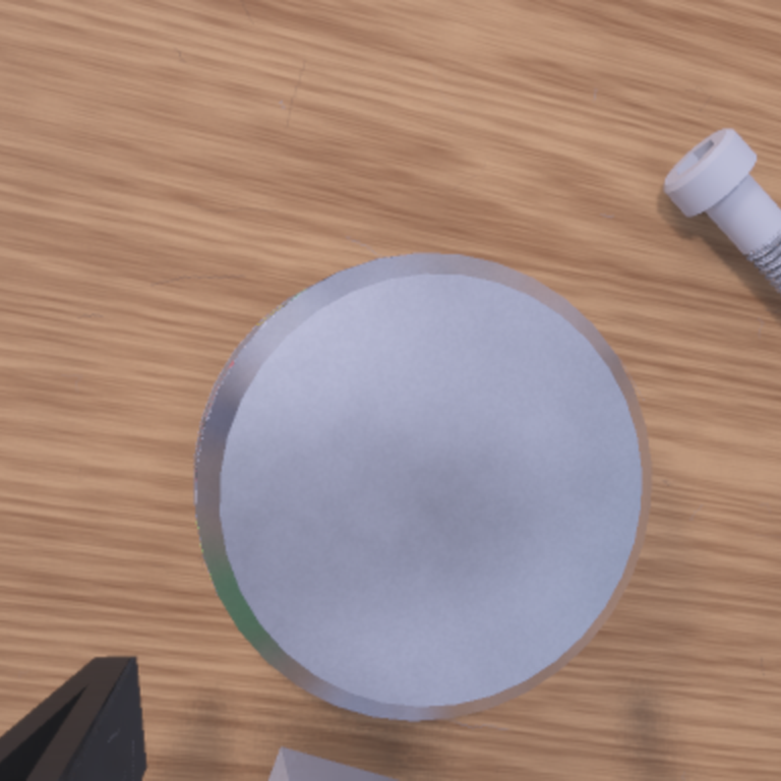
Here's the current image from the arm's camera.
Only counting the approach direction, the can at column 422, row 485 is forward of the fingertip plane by 6.3 cm.
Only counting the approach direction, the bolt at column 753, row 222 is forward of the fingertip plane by 10.8 cm.
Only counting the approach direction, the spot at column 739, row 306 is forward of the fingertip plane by 12.0 cm.
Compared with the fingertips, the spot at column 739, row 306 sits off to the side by 6.6 cm to the right.
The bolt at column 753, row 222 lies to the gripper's right.
